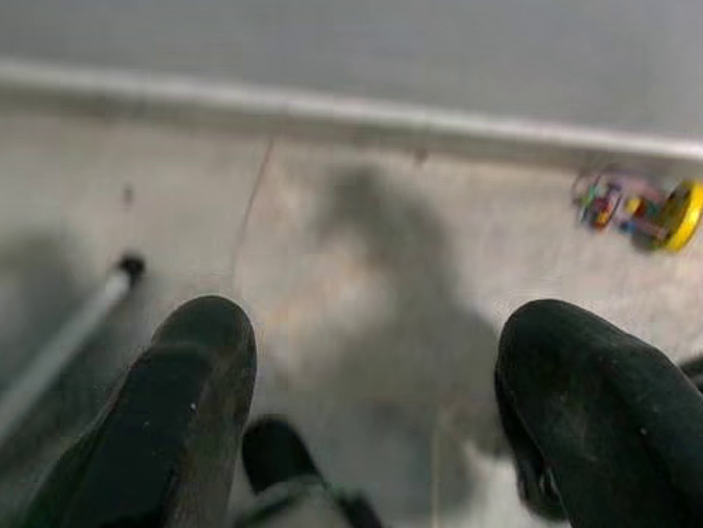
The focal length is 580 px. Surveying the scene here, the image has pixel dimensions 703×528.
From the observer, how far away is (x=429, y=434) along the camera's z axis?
2.199ft

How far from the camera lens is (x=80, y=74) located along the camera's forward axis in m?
0.620

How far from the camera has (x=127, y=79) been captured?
617mm

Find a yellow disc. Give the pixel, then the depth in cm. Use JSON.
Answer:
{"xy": [688, 217], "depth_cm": 66.1}

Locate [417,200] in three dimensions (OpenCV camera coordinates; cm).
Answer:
(7.9, -7.7, 71.7)

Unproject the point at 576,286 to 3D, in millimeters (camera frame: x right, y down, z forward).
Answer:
(276, 27, 722)

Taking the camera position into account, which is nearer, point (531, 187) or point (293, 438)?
point (293, 438)

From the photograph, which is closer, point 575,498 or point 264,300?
point 575,498

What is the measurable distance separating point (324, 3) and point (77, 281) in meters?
0.420

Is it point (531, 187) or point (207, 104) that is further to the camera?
point (531, 187)

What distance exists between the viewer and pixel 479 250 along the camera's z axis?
2.348ft

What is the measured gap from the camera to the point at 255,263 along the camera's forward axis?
68.5 cm

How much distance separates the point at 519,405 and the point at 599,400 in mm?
25

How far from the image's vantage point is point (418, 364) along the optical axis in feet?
2.244

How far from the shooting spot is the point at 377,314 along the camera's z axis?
68.9 cm

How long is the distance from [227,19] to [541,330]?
1.586 feet

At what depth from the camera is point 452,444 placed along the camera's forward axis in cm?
67.1

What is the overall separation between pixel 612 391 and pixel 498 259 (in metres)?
0.661
